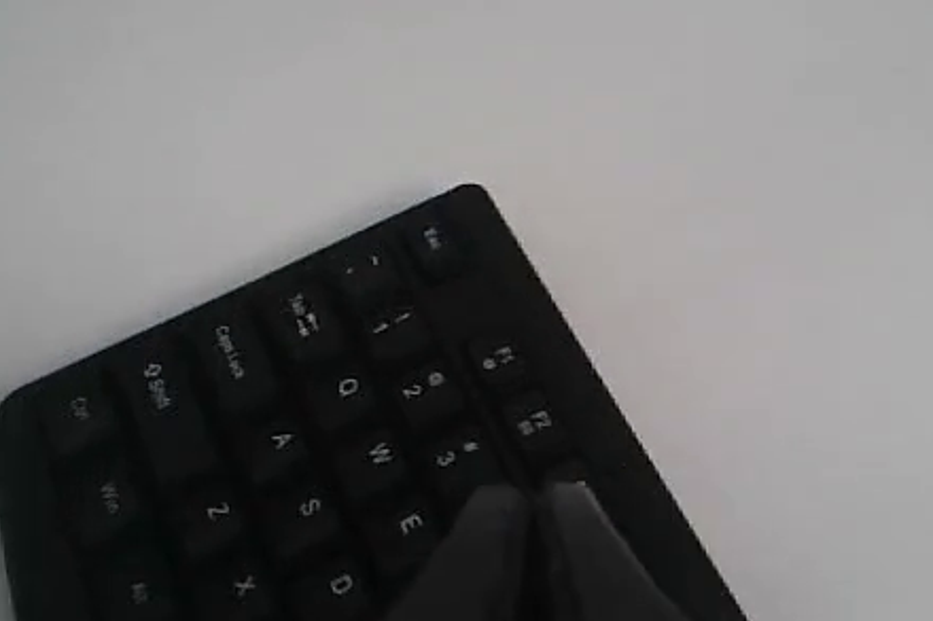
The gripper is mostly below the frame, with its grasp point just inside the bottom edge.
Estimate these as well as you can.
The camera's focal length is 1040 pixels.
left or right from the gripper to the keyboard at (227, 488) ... Left
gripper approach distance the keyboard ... 11.8 centimetres
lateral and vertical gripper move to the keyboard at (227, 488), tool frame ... Left 6.8 centimetres; down 4.9 centimetres
